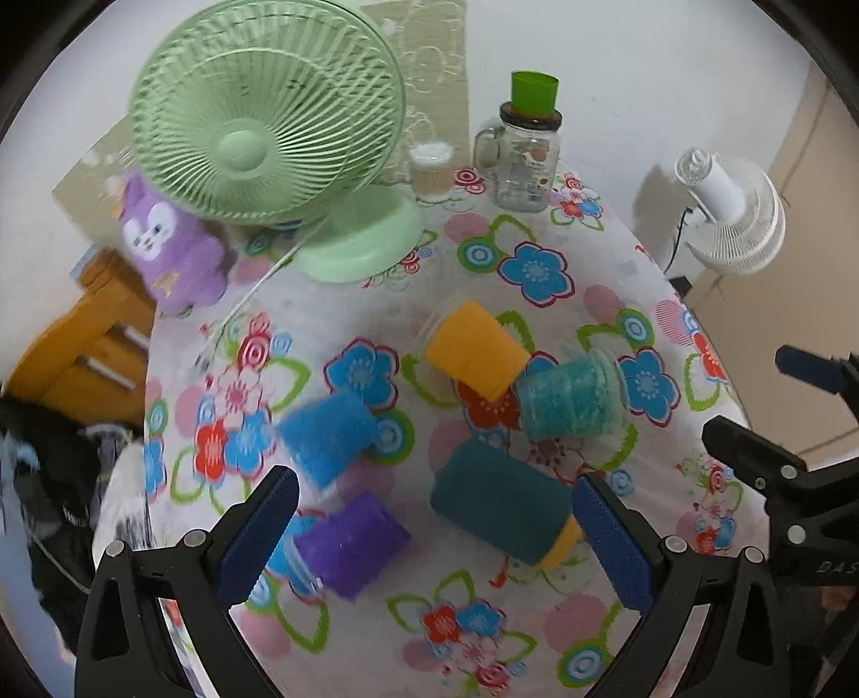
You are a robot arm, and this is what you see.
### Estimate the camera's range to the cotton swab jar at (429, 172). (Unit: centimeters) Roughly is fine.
36cm

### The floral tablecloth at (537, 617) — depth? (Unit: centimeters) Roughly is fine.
22cm

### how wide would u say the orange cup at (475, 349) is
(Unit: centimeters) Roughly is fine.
8cm

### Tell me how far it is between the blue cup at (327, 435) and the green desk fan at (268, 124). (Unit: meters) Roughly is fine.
0.22m

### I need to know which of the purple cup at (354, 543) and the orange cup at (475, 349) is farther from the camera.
The orange cup

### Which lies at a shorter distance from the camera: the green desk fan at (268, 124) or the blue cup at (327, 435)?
The green desk fan

